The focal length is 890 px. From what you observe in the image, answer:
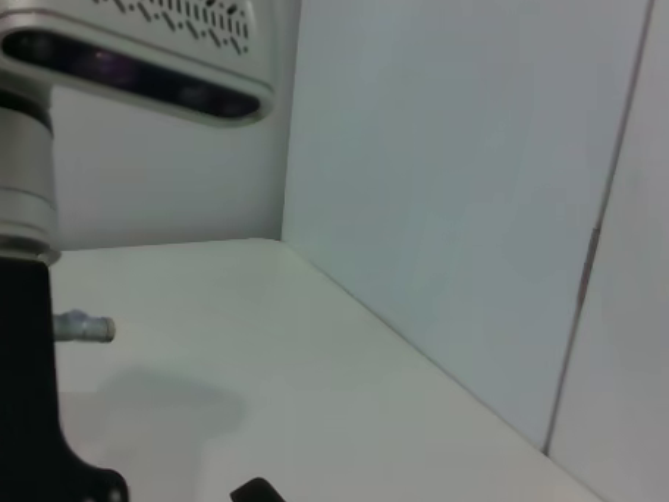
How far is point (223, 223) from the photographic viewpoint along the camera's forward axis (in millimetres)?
851

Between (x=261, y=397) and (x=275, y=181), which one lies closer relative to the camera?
(x=261, y=397)

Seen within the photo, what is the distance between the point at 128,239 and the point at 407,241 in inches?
10.89

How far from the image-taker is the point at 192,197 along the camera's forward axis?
2.702 feet

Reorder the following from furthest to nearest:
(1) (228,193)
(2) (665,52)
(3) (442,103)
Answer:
(1) (228,193) → (3) (442,103) → (2) (665,52)

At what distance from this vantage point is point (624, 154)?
48.6 centimetres

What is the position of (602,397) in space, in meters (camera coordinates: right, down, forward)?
(0.155, 0.085, 0.524)

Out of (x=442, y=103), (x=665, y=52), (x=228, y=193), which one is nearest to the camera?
(x=665, y=52)

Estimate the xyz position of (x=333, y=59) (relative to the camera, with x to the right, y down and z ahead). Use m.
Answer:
(-0.001, -0.160, 0.748)

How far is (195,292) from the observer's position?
0.727 m

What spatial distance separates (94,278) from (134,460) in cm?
26.2

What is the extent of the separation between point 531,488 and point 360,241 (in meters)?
0.278

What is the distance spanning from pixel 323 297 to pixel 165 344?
0.163 meters

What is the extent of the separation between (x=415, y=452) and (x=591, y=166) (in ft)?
0.654

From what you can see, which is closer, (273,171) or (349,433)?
(349,433)

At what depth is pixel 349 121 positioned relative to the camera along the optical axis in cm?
73.8

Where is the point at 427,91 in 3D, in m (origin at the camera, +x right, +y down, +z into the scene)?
(0.065, -0.111, 0.629)

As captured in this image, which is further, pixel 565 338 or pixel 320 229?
pixel 320 229

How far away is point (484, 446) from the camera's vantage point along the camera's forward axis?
567 mm

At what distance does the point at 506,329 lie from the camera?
59.0 cm

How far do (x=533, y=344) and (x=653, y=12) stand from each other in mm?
213

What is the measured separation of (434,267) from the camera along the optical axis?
0.652 metres

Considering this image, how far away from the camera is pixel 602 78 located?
0.491m
